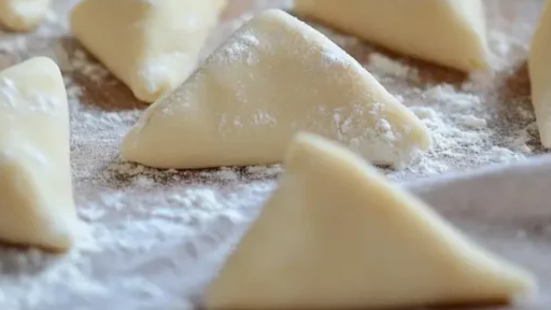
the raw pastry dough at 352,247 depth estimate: 44.7cm
